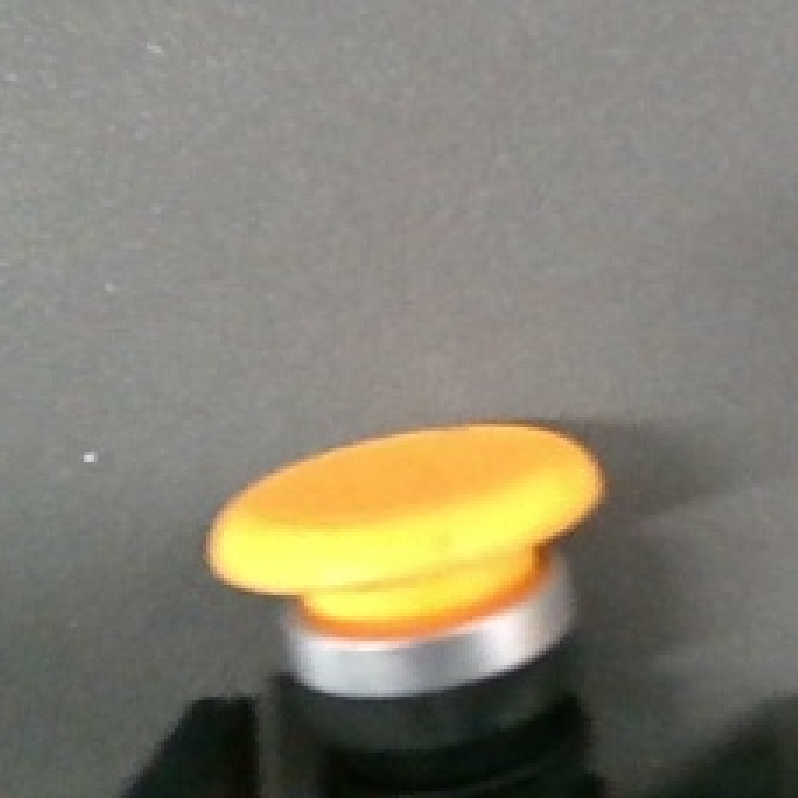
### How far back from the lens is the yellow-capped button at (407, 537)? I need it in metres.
0.13 m

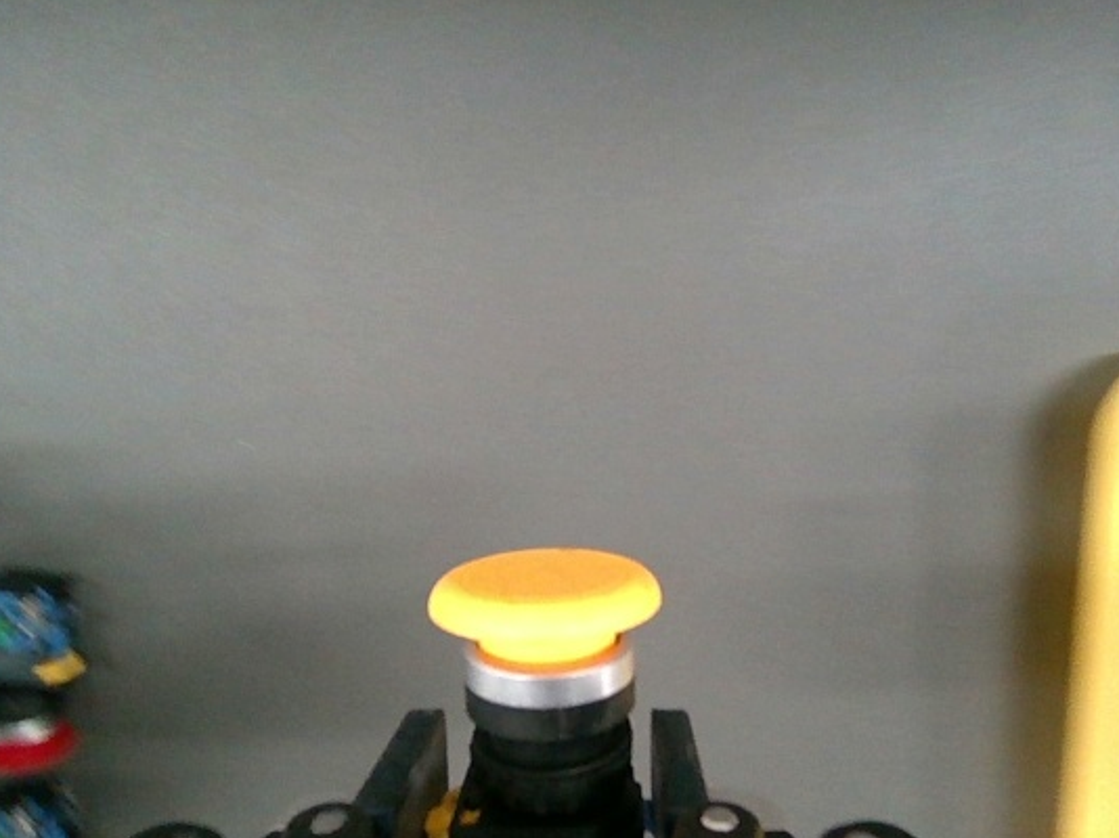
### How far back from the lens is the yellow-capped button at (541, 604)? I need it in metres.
0.13 m

